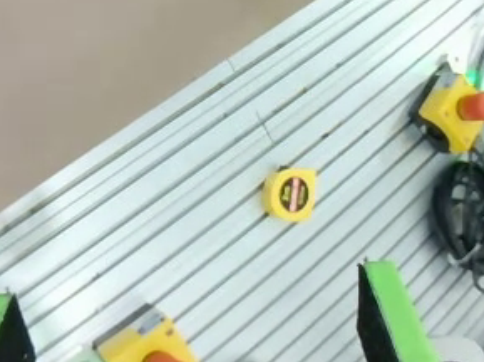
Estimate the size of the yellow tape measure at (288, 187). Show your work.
Real size ≈ 5.7 cm
Edge pixels: (288, 168), (288, 220)
Size in the image = 220 - 168 = 52 px
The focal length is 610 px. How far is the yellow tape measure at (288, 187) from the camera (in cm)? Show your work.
Distance from the camera = focal length · real size / size in the image = 610 · 5.7 / 52 = 66.9 cm
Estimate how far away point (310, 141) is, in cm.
69.6
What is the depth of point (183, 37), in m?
0.484
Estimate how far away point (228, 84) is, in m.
0.654
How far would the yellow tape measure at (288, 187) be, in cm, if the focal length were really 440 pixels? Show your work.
Distance from the camera = focal length · real size / size in the image = 440 · 5.7 / 52 = 48.2 cm
